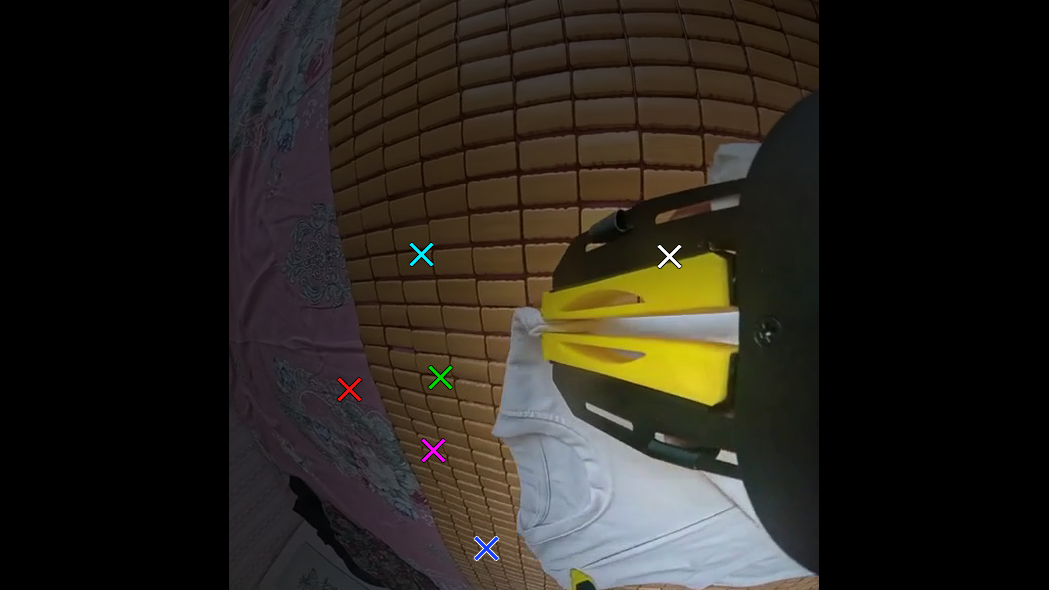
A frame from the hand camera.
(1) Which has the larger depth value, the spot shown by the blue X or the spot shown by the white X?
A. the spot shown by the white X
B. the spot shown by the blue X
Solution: B
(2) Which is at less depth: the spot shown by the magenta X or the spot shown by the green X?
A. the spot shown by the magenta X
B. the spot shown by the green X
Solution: B
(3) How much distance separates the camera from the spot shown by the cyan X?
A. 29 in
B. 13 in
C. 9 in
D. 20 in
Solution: C
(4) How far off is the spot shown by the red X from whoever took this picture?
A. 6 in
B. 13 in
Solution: B
